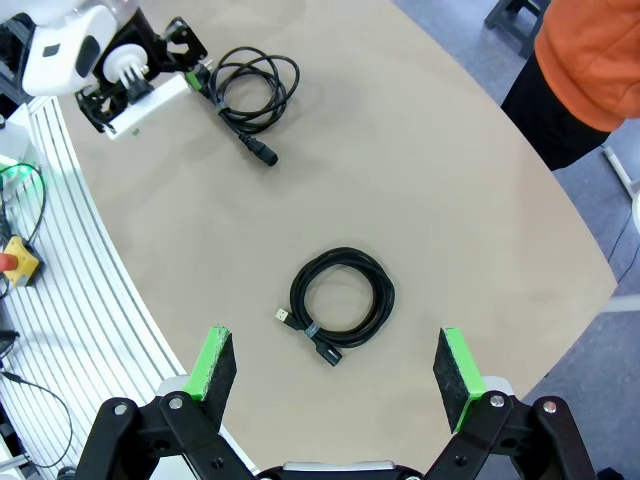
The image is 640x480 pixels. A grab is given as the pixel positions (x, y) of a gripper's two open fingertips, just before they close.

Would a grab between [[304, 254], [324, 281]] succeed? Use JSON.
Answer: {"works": true}

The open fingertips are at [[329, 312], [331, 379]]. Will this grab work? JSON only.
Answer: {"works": true}

